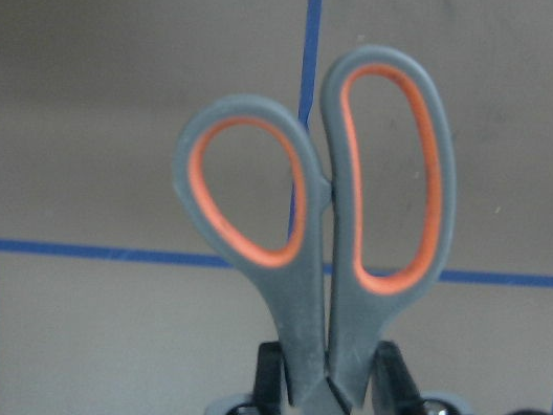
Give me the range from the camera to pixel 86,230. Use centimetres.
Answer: 37.5 centimetres
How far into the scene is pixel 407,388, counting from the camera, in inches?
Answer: 5.0 inches
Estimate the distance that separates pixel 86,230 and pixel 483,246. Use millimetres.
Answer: 308 millimetres
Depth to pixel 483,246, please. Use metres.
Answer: 0.381 metres
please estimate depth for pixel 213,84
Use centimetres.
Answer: 35.3 centimetres
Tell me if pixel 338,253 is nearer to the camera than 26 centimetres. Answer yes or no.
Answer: yes
